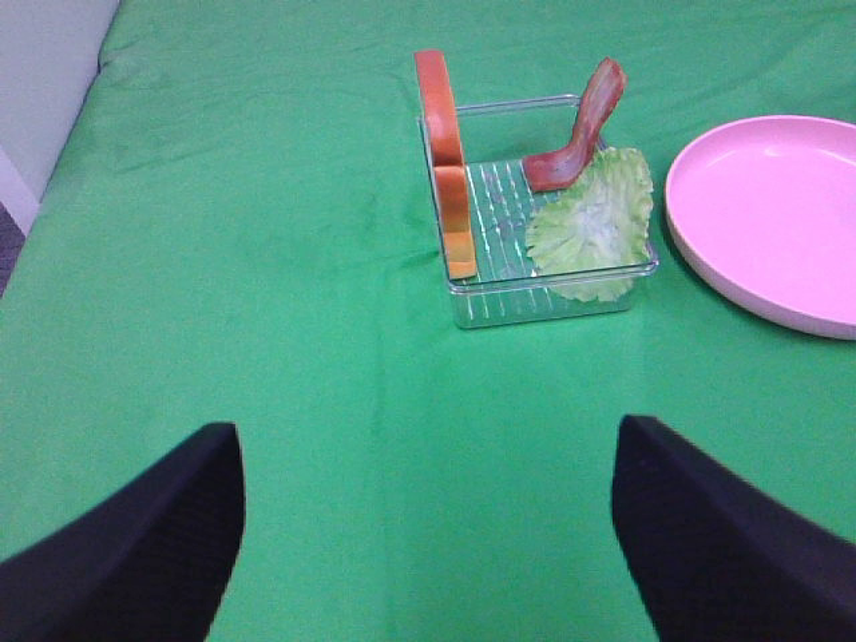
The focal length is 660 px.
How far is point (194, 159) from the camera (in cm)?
57.8
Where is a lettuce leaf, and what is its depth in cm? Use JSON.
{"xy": [593, 214], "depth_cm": 47.8}
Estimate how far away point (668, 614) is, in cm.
10.0
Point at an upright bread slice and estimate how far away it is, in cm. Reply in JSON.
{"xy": [444, 161], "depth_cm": 39.3}
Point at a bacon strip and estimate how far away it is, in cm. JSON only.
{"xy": [578, 134], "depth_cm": 52.2}
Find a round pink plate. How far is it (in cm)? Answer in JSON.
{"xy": [769, 214], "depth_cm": 49.0}
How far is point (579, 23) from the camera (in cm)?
69.9
